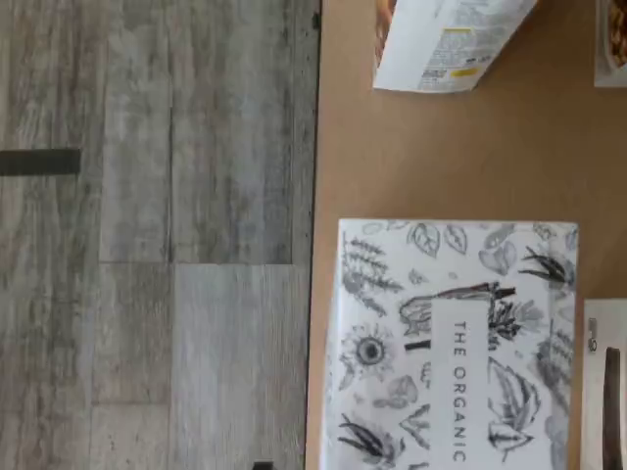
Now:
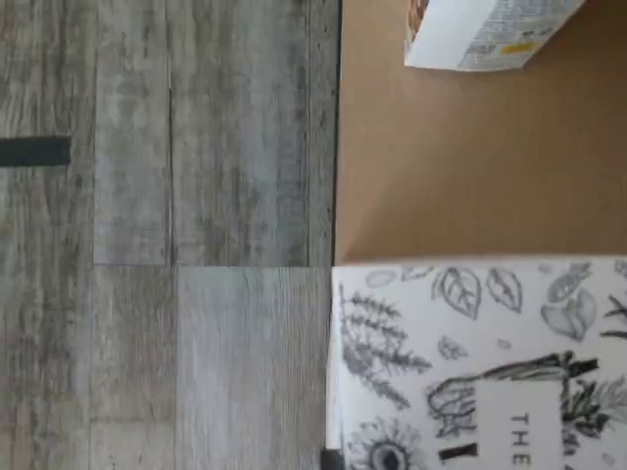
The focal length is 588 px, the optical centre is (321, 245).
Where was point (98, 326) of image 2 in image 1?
[101, 317]
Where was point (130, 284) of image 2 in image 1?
[132, 279]
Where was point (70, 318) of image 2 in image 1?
[76, 310]
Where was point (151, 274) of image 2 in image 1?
[150, 271]
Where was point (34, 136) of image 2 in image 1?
[48, 148]
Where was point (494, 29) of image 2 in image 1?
[442, 57]
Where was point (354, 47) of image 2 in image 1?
[330, 72]
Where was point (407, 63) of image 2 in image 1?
[375, 85]
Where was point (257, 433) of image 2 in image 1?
[244, 414]
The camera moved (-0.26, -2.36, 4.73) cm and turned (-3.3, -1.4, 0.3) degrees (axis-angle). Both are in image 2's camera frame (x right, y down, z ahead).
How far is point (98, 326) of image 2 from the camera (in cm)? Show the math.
Match in image 1: (101, 317)
Lens distortion: small
Without the rotation = (101, 317) rotated by (3.3, 1.4, -0.3) degrees = (119, 283)
Parallax in y = 283 - 326 = -43 px
Pixels from centre = 283 - 245 = 38 px
Depth = (focal length × move down - pixels from centre × move ahead) / parallax = (588 × (-2.36) - 38 × 4.73) / (-43) = (-1387.68 - 179.74) / (-43) = -1567.42 / (-43) = 36.5 cm
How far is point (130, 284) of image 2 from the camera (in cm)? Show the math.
Match in image 1: (132, 279)
Lens distortion: small
Without the rotation = (132, 279) rotated by (3.3, 1.4, -0.3) degrees = (148, 246)
Parallax in y = 246 - 284 = -38 px
Pixels from centre = 246 - 245 = 1 px
Depth = (focal length × move down - pixels from centre × move ahead) / parallax = (588 × (-2.36) - 1 × 4.73) / (-38) = (-1387.68 - 4.73) / (-38) = -1392.41 / (-38) = 36.6 cm
